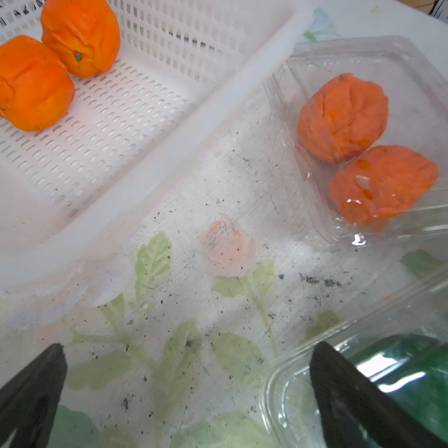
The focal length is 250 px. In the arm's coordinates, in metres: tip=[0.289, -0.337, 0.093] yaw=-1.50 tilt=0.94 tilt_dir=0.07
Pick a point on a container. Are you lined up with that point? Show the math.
Container: at (78, 193)
Where the gripper would land if it went straight down: (192, 356)
Gap right in the picture ≈ -0.099 m
Gap up in the picture ≈ 0.119 m
Picture right, in the arm's axes = (cos(yaw), sin(yaw)) = (cos(-1.50), sin(-1.50)) = (0.071, -0.997)
Picture up, in the arm's axes = (-sin(yaw), cos(yaw)) = (0.997, 0.071)
Move = gap right × picture right + gap up × picture up = -0.099 × (0.071, -0.997) + 0.119 × (0.997, 0.071) = (0.112, 0.107) m
Goal = tip + move = (0.289, -0.337) + (0.112, 0.107) = (0.401, -0.230) m
Length of the move = √(0.112² + 0.107²) = 0.155 m
Lined up (within 0.02 m)? 0.155 ≥ 0.02, so no
